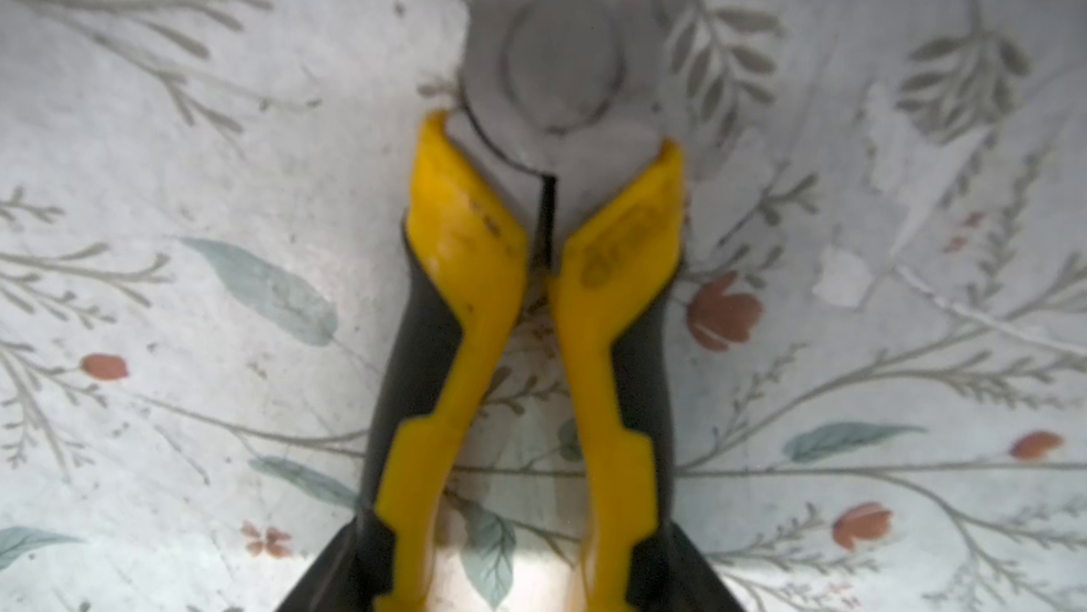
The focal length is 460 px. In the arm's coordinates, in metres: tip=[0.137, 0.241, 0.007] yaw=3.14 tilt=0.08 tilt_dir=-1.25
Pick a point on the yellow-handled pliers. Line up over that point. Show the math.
Yellow-handled pliers: at (445, 450)
Going straight down, the gripper lands at: (517, 541)
Gap right in the picture ≈ -0.010 m
Gap up in the picture ≈ 0.036 m
Picture right, in the arm's axes = (cos(yaw), sin(yaw)) = (cos(3.14), sin(3.14)) = (-1.000, 0.002)
Picture up, in the arm's axes = (-sin(yaw), cos(yaw)) = (-0.002, -1.000)
Move = gap right · picture right + gap up · picture up = -0.010 · (-1.000, 0.002) + 0.036 · (-0.002, -1.000) = (0.010, -0.036) m
New position = tip + move = (0.137, 0.241) + (0.010, -0.036) = (0.147, 0.205) m
Distance to move = √(0.010² + (-0.036)²) = 0.037 m
Lined up before the move (within 0.02 m)? 0.037 ≥ 0.02, so no
